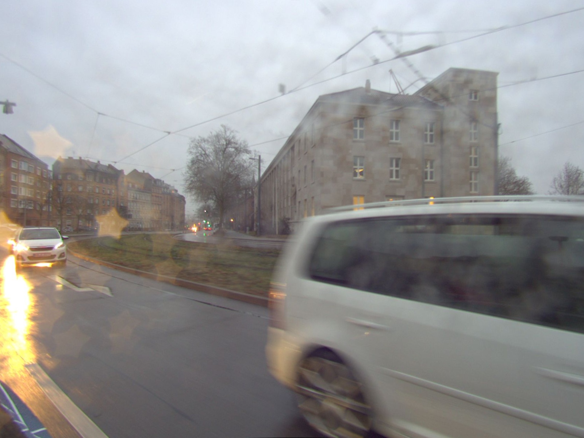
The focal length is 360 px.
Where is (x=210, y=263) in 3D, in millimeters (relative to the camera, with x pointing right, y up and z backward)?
(-3022, -1603, -13622)

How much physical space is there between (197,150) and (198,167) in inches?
275

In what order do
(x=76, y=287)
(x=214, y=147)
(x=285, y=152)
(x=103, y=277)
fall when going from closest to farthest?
(x=76, y=287) → (x=103, y=277) → (x=285, y=152) → (x=214, y=147)

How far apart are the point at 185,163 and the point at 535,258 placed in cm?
6094

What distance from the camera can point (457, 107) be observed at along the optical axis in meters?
2.01

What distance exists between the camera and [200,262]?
13955 millimetres

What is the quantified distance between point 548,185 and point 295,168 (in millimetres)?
43156

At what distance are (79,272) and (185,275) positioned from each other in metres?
4.34

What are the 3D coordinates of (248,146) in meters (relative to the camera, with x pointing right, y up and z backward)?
(-6.85, 10.99, -56.54)

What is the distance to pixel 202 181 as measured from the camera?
5459 cm

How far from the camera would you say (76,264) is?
14469 millimetres

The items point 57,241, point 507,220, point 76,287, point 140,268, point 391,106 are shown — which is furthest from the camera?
point 57,241

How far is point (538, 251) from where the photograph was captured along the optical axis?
1739mm

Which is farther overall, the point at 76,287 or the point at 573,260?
the point at 76,287

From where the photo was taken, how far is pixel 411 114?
7.37 ft

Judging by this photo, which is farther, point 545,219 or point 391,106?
point 391,106

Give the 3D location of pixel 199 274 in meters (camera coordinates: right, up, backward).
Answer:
(-2.58, -1.49, -10.14)

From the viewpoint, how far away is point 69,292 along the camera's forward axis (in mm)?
8421

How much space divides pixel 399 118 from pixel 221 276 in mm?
8236

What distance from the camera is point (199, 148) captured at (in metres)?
59.7

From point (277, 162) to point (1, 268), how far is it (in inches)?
1874

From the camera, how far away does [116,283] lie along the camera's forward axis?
973 centimetres

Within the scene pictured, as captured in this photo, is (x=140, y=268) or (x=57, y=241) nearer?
(x=140, y=268)
